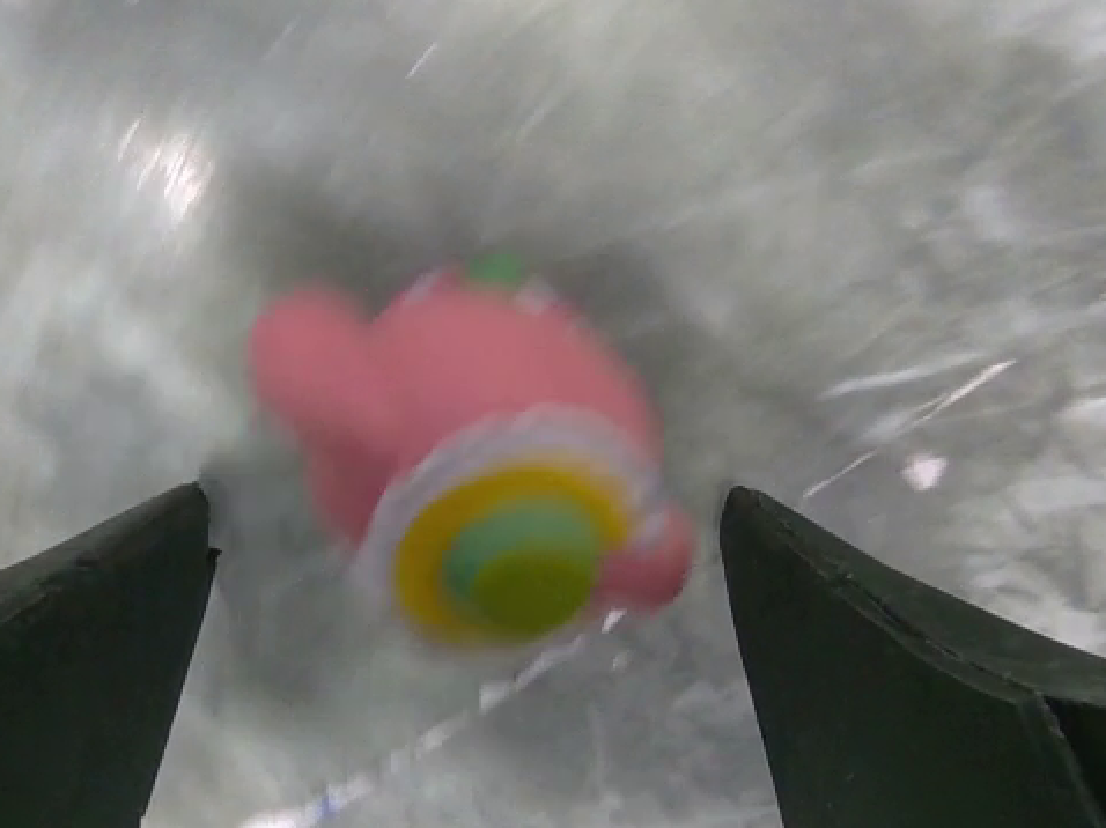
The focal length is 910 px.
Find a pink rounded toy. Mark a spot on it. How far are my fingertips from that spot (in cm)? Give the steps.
Where the fingertips would meet: at (463, 510), depth ≈ 14.9 cm
Pink rounded toy: at (475, 435), depth ≈ 9.6 cm
Ahead = object depth − fingertip depth = 9.6 − 14.9 = -5.3 cm
Right of the fingertips ≈ 0.3 cm
Down from the fingertips ≈ -1.4 cm
Straight-line distance = √(ahead² + right² + down²) = √((-5.3)² + 0.3² + (-1.4)²) = 5.5 cm
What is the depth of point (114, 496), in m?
0.151
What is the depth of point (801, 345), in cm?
14.5
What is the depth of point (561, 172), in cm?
13.6
